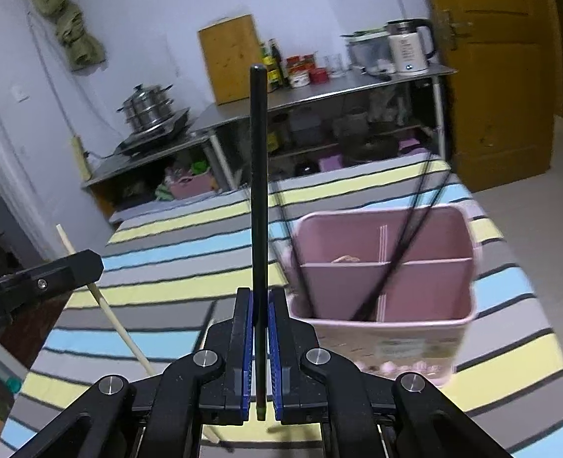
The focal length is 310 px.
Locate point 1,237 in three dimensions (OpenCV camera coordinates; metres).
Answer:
(-2.356, 0.097, 1.763)

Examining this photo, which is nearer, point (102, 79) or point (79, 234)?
point (79, 234)

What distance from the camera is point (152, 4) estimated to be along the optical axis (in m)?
1.216

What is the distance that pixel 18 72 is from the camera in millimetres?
874

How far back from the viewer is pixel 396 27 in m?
0.971

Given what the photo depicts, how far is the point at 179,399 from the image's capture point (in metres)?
0.062

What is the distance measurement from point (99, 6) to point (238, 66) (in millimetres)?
959

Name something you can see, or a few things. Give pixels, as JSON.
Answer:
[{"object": "black chopstick", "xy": [257, 185]}]

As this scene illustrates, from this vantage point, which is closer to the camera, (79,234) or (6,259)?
(79,234)

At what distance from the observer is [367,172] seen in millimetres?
581

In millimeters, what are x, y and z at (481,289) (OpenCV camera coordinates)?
(234, 71, 296)

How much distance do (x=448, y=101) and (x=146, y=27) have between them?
5.346 feet

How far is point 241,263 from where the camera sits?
0.463 meters

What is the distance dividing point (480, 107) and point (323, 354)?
1.604 m

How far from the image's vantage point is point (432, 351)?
0.205 m

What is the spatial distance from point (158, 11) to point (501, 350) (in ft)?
6.120

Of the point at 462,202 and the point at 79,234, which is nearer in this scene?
the point at 462,202

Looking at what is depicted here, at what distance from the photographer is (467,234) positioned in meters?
0.204
